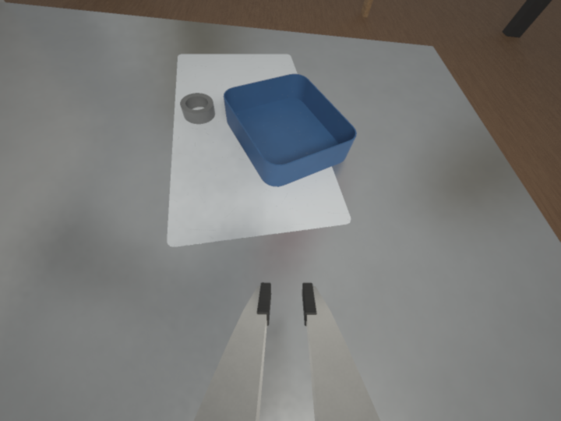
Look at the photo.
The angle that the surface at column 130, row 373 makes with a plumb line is 90 deg.
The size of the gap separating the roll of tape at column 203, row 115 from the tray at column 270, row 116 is 2.0 centimetres.
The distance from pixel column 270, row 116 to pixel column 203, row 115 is 10.2 centimetres.
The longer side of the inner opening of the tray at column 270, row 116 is 15.5 centimetres.
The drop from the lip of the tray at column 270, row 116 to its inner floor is 4.0 centimetres.
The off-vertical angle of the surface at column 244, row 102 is 0 deg.
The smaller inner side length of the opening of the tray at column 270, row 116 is 13.5 centimetres.
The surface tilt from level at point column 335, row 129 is 90 deg.
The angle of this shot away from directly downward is 30 deg.
